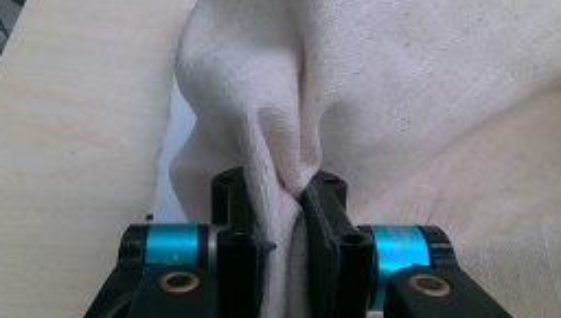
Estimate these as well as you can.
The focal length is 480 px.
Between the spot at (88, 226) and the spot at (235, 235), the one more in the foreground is the spot at (235, 235).
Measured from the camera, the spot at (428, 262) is 8.3 cm away.
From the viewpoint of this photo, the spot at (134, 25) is 26.3 cm away.
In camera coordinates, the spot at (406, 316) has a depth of 6.8 cm.
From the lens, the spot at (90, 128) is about 22.0 cm away.
